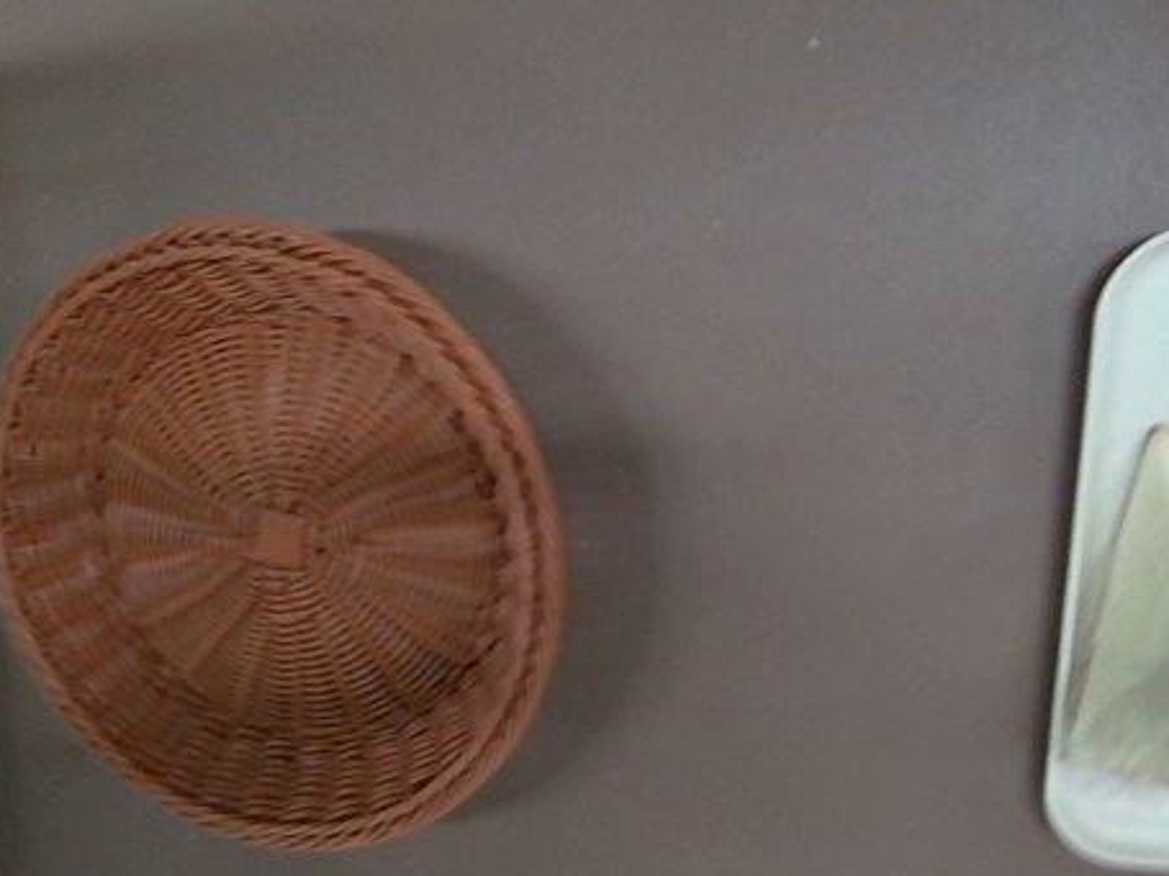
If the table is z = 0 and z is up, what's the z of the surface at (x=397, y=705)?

2 centimetres

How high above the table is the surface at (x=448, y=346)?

6 centimetres

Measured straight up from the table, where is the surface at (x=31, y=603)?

5 centimetres

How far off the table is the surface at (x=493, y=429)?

6 centimetres

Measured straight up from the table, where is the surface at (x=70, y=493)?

3 centimetres

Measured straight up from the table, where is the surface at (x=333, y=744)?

2 centimetres

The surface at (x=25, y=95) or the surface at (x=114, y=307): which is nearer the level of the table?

The surface at (x=25, y=95)

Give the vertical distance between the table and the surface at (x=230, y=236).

5 centimetres

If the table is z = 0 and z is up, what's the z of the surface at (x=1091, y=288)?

0 centimetres

